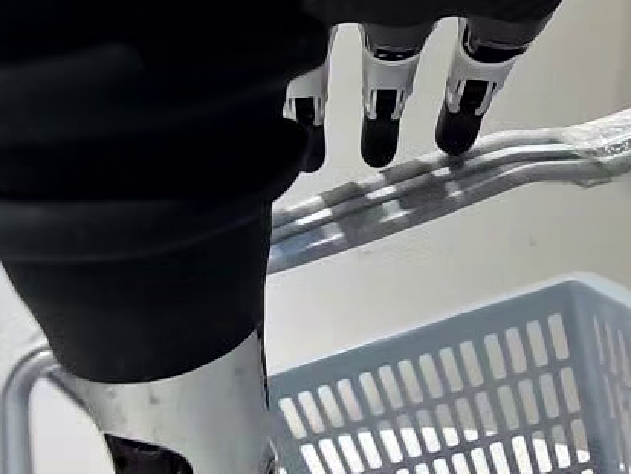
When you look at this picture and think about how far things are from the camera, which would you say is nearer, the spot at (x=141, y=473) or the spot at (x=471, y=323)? spot at (x=141, y=473)
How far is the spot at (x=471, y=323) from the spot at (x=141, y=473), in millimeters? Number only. 279
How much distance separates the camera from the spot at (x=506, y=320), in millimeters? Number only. 323
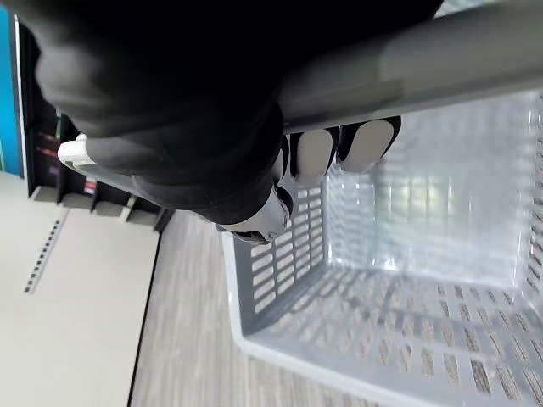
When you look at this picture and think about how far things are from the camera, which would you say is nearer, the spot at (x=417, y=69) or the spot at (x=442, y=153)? spot at (x=417, y=69)
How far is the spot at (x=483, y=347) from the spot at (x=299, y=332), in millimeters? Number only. 145
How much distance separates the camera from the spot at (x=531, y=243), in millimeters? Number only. 240
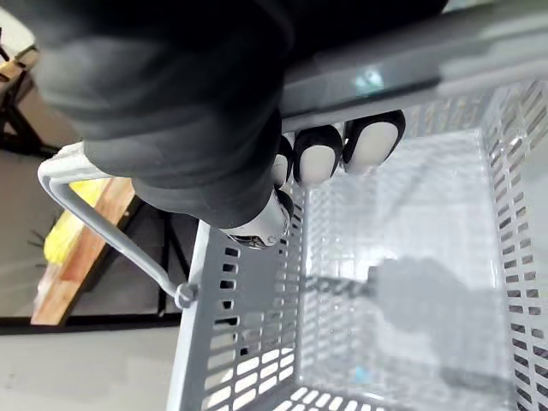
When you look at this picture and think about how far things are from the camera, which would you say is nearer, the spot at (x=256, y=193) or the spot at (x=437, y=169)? spot at (x=256, y=193)
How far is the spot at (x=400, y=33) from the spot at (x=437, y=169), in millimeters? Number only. 288
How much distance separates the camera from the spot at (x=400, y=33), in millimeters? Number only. 51
